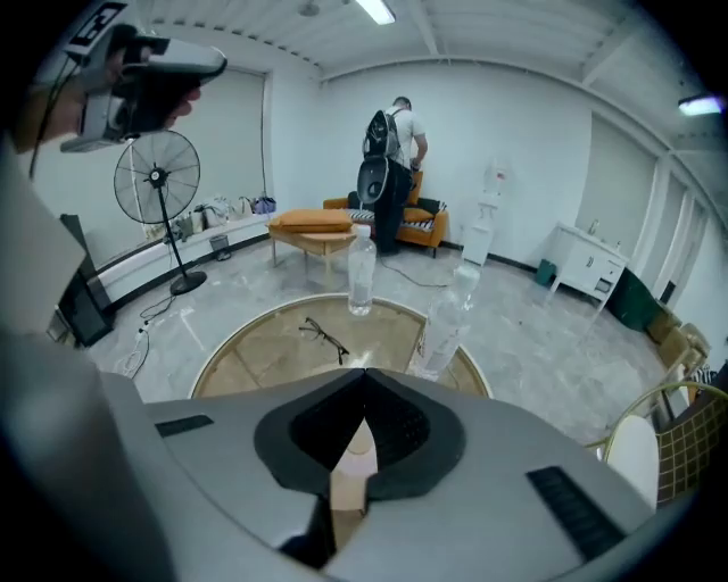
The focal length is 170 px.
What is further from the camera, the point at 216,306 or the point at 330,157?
the point at 330,157

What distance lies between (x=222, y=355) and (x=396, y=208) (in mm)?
1824

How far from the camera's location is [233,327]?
0.979 meters

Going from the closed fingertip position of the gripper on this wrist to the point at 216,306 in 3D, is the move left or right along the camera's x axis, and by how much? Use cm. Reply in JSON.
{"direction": "left", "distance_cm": 116.2}

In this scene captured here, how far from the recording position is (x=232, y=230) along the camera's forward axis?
1.982 meters

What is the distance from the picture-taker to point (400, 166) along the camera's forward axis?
1.463m

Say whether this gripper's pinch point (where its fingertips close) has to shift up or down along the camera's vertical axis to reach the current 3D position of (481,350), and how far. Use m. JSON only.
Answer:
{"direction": "down", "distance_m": 0.338}

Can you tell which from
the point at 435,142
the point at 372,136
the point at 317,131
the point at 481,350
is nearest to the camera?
the point at 481,350

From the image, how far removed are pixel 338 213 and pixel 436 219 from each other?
1248mm

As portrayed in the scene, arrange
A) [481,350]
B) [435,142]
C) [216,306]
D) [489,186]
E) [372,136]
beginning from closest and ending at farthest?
[481,350] → [216,306] → [372,136] → [489,186] → [435,142]

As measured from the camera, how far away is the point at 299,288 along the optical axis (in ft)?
4.607

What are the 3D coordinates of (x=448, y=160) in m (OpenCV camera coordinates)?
(1.143, -1.711, 1.910)

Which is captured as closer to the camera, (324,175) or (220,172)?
(220,172)

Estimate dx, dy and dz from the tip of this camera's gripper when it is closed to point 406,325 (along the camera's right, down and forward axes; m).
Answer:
(0.128, 0.057, 0.376)

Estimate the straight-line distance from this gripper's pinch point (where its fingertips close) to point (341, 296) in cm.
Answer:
43.9

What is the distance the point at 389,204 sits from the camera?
65.80 inches

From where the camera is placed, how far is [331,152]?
2572mm

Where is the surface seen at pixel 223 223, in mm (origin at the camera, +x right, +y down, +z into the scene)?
(-1865, -849, 1862)

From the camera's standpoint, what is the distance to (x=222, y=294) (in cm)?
126.2

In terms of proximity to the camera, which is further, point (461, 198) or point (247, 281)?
point (461, 198)

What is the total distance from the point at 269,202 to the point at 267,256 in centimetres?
100.8

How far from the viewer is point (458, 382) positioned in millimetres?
324

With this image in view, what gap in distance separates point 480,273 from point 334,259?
1677mm

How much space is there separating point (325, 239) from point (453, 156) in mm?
2197

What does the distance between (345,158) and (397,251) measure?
190.7cm

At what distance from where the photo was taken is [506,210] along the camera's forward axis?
5.959ft

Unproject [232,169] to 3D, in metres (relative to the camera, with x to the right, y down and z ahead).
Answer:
(-1.849, -1.652, 1.819)
